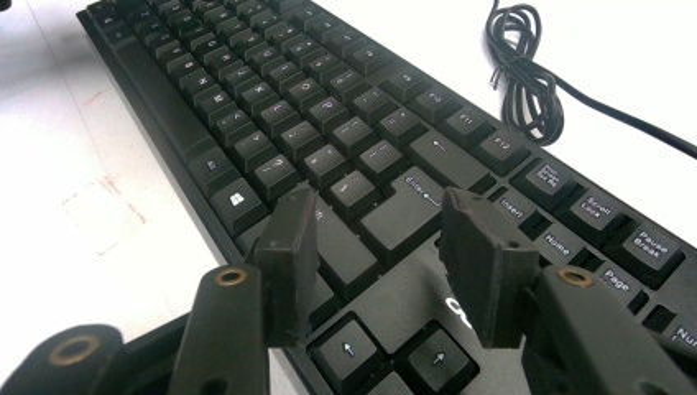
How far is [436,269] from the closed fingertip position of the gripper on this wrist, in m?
0.031

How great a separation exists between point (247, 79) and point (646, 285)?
187 millimetres

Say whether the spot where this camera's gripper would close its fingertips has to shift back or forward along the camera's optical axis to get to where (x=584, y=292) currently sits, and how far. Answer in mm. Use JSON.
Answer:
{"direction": "back", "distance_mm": 49}

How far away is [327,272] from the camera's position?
0.410 ft

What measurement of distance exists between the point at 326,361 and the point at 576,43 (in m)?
0.239

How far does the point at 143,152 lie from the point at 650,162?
0.830ft

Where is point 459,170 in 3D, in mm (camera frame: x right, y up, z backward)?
(44, 10, -141)

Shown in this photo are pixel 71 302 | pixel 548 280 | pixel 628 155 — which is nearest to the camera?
pixel 548 280

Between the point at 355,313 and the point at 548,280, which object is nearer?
the point at 548,280

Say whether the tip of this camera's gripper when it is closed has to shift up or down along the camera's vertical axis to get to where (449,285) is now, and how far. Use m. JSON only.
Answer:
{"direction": "down", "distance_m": 0.022}

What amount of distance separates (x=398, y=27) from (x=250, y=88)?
0.390 feet

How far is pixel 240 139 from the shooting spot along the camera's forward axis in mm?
164

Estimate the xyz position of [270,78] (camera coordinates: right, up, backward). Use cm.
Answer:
(-4.0, 6.2, -18.6)

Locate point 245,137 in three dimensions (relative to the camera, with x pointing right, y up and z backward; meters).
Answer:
(-0.047, 0.027, -0.164)

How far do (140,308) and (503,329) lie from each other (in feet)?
0.440

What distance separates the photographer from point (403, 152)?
152 mm

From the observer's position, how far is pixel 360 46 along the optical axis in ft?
0.640

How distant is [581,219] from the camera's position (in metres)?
0.126

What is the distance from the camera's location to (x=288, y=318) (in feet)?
0.242

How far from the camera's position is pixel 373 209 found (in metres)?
0.135

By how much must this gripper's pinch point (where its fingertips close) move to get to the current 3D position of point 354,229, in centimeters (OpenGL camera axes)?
(-0.6, -0.6, -2.3)

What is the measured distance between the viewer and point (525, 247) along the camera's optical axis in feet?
0.232

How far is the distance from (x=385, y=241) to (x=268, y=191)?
0.052 m

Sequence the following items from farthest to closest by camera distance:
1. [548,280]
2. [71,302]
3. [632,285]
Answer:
[71,302] → [632,285] → [548,280]

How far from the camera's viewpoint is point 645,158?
0.556 feet

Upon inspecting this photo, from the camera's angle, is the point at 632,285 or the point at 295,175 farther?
the point at 295,175

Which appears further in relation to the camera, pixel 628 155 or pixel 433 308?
pixel 628 155
